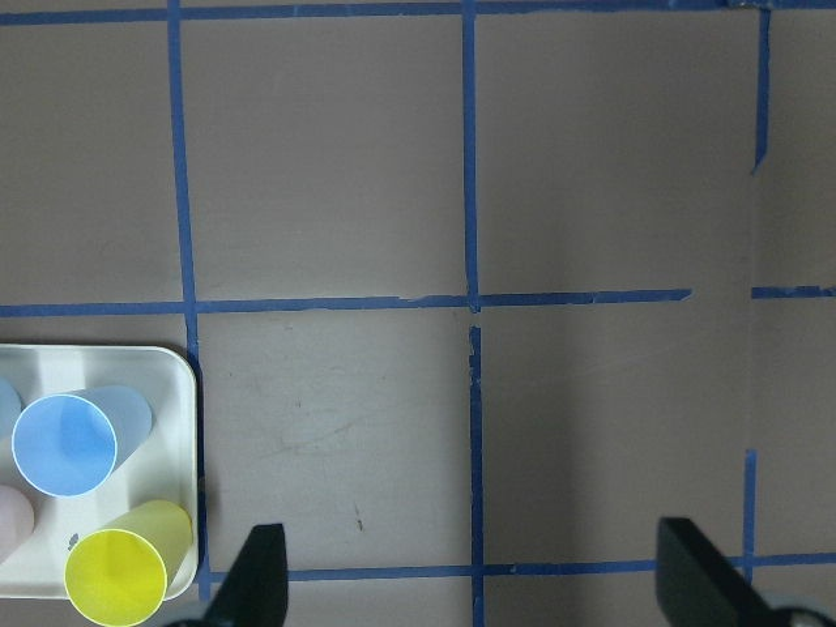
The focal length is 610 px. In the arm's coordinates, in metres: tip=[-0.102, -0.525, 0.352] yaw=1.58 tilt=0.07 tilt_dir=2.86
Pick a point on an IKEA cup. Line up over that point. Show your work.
IKEA cup: pixel (76, 436)
Going straight down, the gripper lands at: (431, 364)
Offset right in the image: about -0.285 m
Offset up in the image: about -0.048 m
Image right, in the arm's axes = (cos(yaw), sin(yaw)) = (cos(1.58), sin(1.58)) = (-0.009, 1.000)
Image up, in the arm's axes = (-sin(yaw), cos(yaw)) = (-1.000, -0.009)
Move = offset right * image right + offset up * image up = -0.285 * (-0.009, 1.000) + (-0.048) * (-1.000, -0.009) = (0.051, -0.285) m
Goal = tip + move = (-0.102, -0.525) + (0.051, -0.285) = (-0.051, -0.810) m
Length of the move = sqrt(0.051^2 + (-0.285)^2) = 0.290 m
Already lined up (within 0.02 m)? 0.290 >= 0.02, so no
